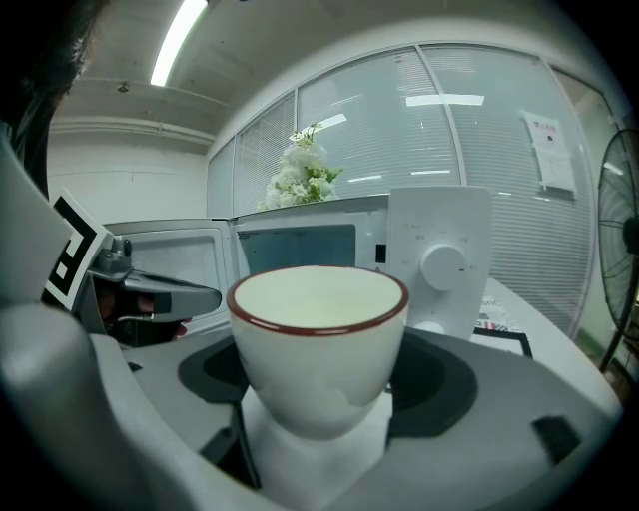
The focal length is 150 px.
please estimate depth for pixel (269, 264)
Approximately 42.6 cm.

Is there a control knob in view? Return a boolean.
True

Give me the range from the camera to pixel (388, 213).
I'd estimate 13.5 cm.

